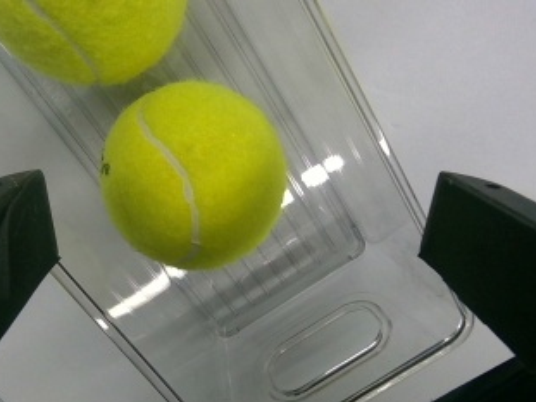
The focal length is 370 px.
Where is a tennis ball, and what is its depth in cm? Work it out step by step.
Location: (88, 42)
Edge pixels: (2, 42), (171, 42)
Apparent span = 171 - 2 = 169 px
Physical span ~ 5.0 cm
Depth = focal length * physical span / apparent span = 370 * 5.0 / 169 = 10.9 cm
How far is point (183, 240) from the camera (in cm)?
11.5
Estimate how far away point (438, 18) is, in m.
0.163
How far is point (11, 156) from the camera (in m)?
0.161
